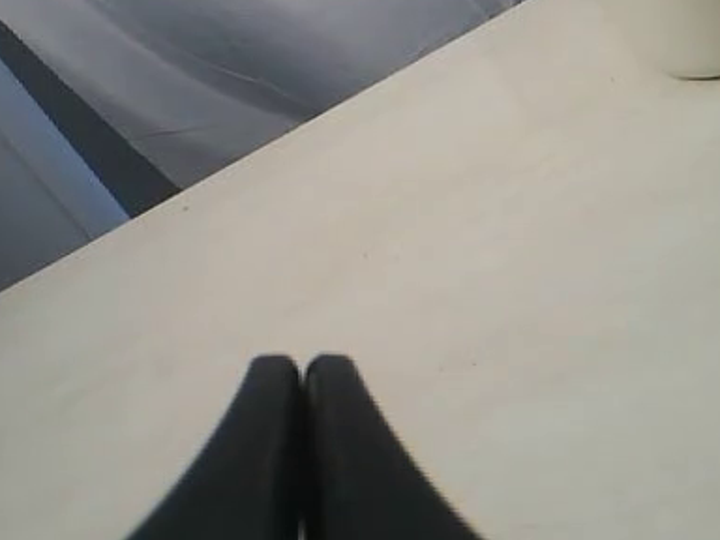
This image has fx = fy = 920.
the desk at (486,329) depth = 433 mm
3D dist the desk at (486,329) to pixel (505,347) = 17 mm
distance from camera to pixel (257,389) = 106 mm
further back: pixel (505,347) or pixel (182,402) = Pixel (182,402)
pixel (70,224)-pixel (531,503) closer to camera = Pixel (531,503)
pixel (70,224) distance from pixel (531,503) = 895 mm
point-to-point distance pixel (593,340)–pixel (182,402) = 228 mm
